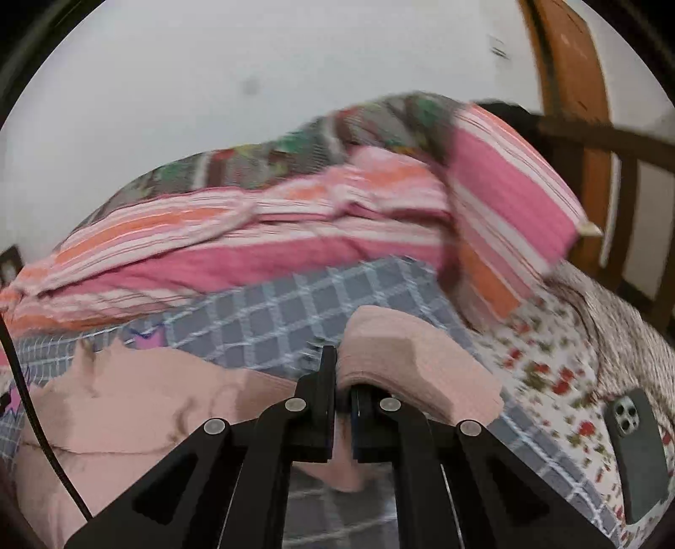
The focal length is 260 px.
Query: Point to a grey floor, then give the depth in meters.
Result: I don't see any grey floor in this image.
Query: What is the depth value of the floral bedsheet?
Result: about 0.221 metres
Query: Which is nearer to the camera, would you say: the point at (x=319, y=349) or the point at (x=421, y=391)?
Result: the point at (x=421, y=391)
